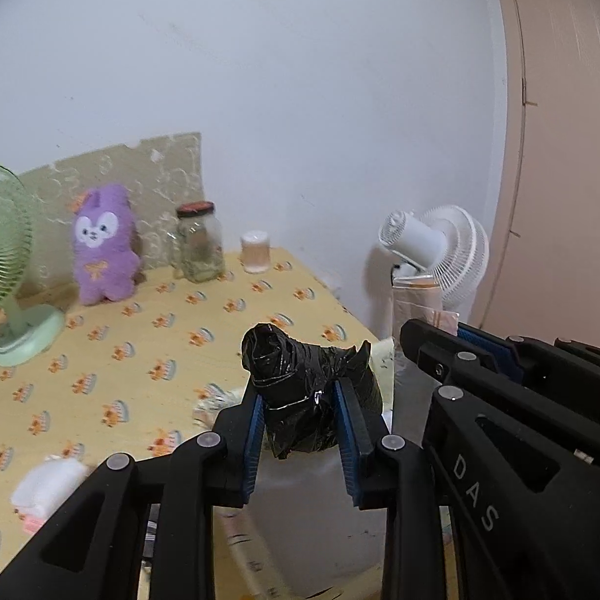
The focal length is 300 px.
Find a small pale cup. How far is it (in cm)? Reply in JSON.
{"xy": [256, 252], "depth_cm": 56.9}
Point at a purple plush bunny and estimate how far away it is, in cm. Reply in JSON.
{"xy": [104, 245], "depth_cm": 45.2}
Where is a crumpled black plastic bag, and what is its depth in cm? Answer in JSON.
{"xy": [308, 384], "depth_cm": 11.0}
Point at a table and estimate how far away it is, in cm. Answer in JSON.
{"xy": [107, 335], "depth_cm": 40.8}
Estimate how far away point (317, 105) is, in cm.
57.5
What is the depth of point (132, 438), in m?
0.26
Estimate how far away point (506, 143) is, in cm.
79.8
